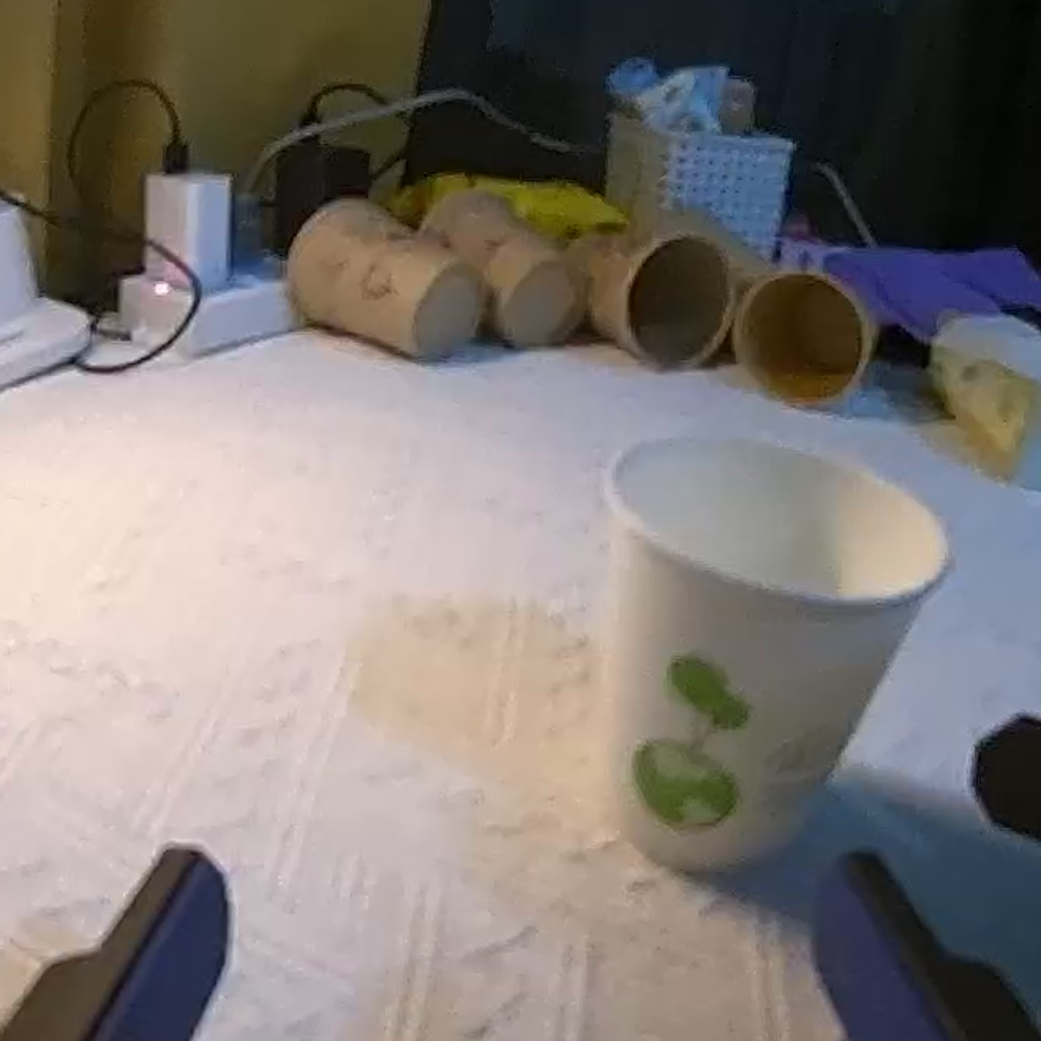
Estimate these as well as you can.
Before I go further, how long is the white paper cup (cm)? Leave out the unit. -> 9.3
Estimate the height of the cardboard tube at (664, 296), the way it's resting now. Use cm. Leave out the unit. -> 6.8
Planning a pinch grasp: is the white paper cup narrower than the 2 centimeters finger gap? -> no
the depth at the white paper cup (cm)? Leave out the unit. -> 16.3
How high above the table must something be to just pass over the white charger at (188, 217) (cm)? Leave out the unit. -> 7.8
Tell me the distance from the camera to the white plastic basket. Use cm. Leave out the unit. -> 55.6
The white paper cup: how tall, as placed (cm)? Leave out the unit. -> 8.0
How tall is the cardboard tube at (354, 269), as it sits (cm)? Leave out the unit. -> 6.2
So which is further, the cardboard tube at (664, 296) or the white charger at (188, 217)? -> cardboard tube
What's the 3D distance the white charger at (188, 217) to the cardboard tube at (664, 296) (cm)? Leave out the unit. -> 25.1
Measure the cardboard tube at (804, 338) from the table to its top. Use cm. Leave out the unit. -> 6.5
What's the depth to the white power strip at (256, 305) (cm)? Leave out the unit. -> 45.7
